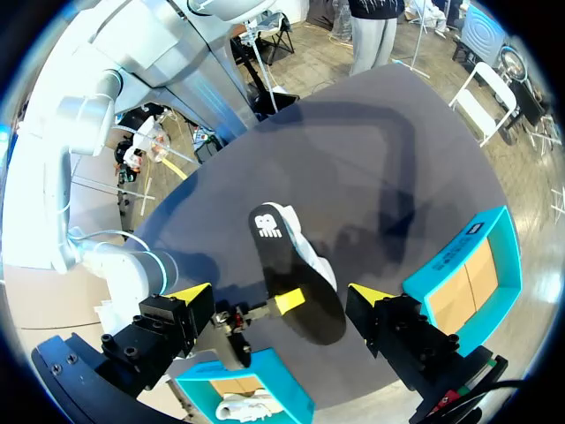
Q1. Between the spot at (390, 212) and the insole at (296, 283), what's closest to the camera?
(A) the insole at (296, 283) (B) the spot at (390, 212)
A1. A

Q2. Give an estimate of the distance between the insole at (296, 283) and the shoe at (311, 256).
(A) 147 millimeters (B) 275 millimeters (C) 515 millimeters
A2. A

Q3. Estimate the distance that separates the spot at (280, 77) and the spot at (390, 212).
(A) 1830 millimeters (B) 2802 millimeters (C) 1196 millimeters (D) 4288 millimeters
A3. A

